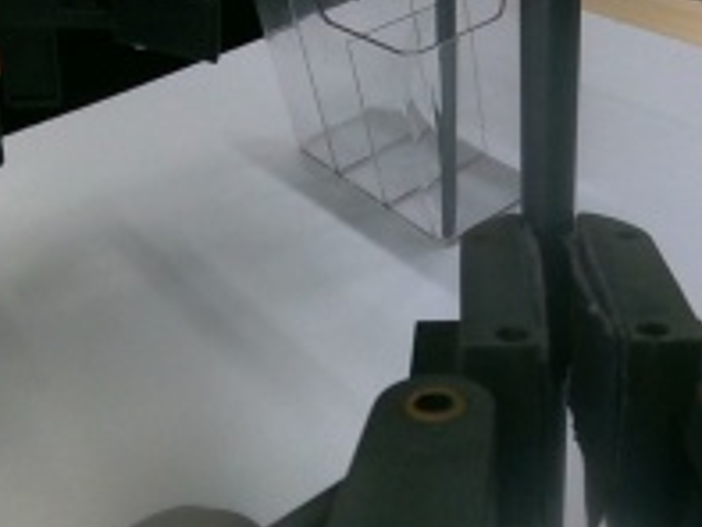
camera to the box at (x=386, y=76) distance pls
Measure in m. Approx. 0.286 m.
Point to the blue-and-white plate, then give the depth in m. Not in the image.
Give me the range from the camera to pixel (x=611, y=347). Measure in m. Approx. 0.074 m.
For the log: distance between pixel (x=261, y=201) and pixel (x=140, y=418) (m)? Approx. 0.127 m.
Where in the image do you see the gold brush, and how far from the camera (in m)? No gold brush visible.
